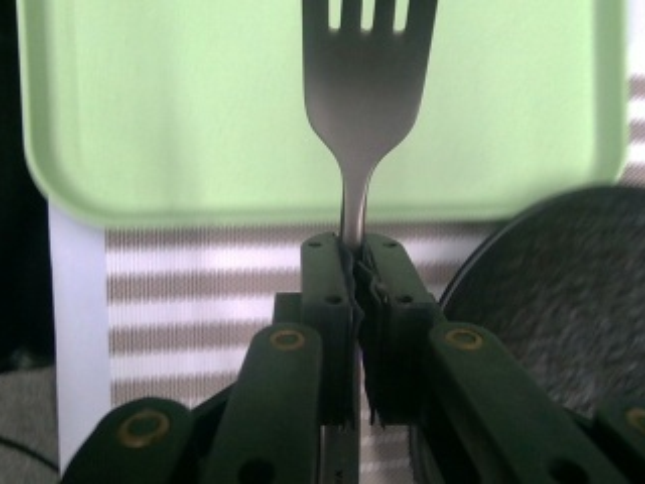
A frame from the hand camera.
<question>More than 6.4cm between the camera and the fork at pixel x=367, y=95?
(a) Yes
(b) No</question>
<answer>a</answer>
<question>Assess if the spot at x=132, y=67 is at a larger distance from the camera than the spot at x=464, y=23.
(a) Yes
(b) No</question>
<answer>b</answer>
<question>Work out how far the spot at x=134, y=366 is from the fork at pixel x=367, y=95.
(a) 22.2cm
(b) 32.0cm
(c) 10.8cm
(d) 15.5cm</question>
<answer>d</answer>
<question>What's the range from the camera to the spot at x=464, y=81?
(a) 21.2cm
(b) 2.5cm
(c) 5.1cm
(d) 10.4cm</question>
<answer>a</answer>
